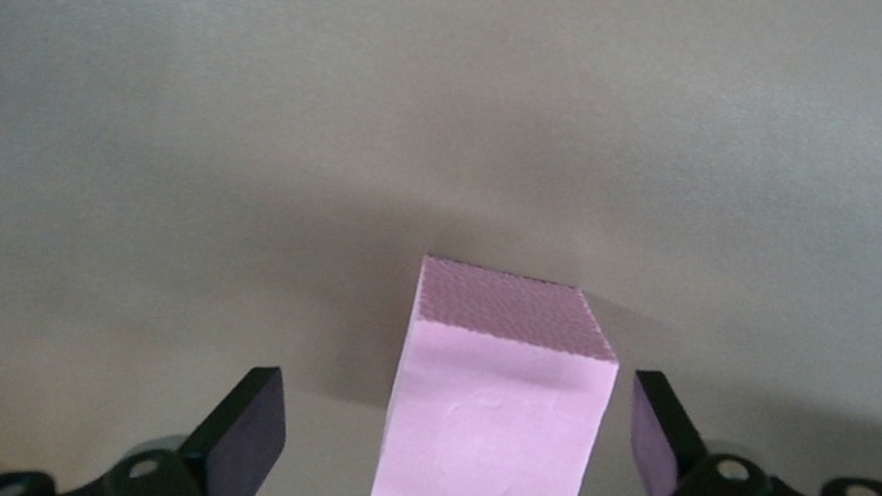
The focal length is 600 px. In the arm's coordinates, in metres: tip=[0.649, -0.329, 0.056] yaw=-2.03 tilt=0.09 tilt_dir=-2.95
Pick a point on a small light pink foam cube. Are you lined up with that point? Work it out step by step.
Small light pink foam cube: pixel (509, 365)
Going straight down, the gripper lands at: (457, 399)
Error right in the picture ≈ 0.015 m
Error up in the picture ≈ 0.010 m
Picture right, in the arm's axes = (cos(yaw), sin(yaw)) = (cos(-2.03), sin(-2.03)) = (-0.443, -0.896)
Picture up, in the arm's axes = (-sin(yaw), cos(yaw)) = (0.896, -0.443)
Move = error right × picture right + error up × picture up = 0.015 × (-0.443, -0.896) + 0.010 × (0.896, -0.443) = (0.002, -0.018) m
Goal = tip + move = (0.649, -0.329) + (0.002, -0.018) = (0.651, -0.347) m
Length of the move = √(0.002² + (-0.018)²) = 0.018 m
Lined up (within 0.02 m)? 0.018 < 0.02, so yes
